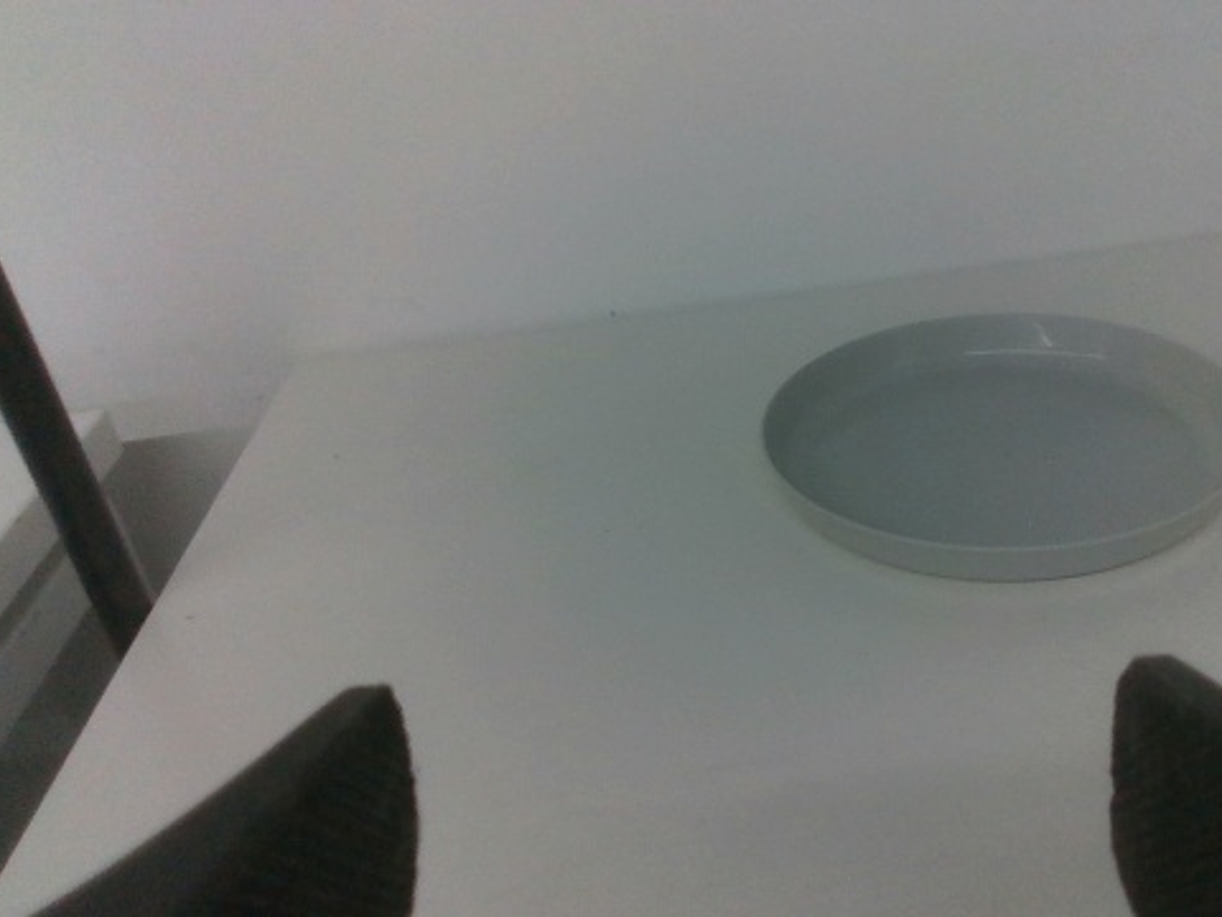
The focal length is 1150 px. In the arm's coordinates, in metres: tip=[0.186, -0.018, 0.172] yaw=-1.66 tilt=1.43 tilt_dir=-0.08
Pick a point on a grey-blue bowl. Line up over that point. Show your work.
Grey-blue bowl: pixel (1011, 439)
Going straight down, the gripper lands: below the picture
Gap right in the picture ≈ 0.101 m
Gap up in the picture ≈ 0.332 m
Picture right, in the arm's axes = (cos(yaw), sin(yaw)) = (cos(-1.66), sin(-1.66)) = (-0.089, -0.996)
Picture up, in the arm's axes = (-sin(yaw), cos(yaw)) = (0.996, -0.089)
Move = gap right × picture right + gap up × picture up = 0.101 × (-0.089, -0.996) + 0.332 × (0.996, -0.089) = (0.322, -0.130) m
Target = tip + move = (0.186, -0.018) + (0.322, -0.130) = (0.508, -0.148) m
Distance to move = √(0.322² + (-0.130)²) = 0.347 m
Lined up before moving (within 0.02 m)? 0.347 ≥ 0.02, so no
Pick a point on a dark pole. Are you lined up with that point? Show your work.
Dark pole: pixel (26, 383)
Going straight down, the gripper lands: below the picture
Gap right in the picture ≈ -0.248 m
Gap up in the picture ≈ 0.266 m
Picture right, in the arm's axes = (cos(yaw), sin(yaw)) = (cos(-1.66), sin(-1.66)) = (-0.089, -0.996)
Picture up, in the arm's axes = (-sin(yaw), cos(yaw)) = (0.996, -0.089)
Move = gap right × picture right + gap up × picture up = -0.248 × (-0.089, -0.996) + 0.266 × (0.996, -0.089) = (0.287, 0.223) m
Target = tip + move = (0.186, -0.018) + (0.287, 0.223) = (0.473, 0.205) m
Distance to move = √(0.287² + 0.223²) = 0.363 m
Lined up (within 0.02 m)? 0.363 ≥ 0.02, so no
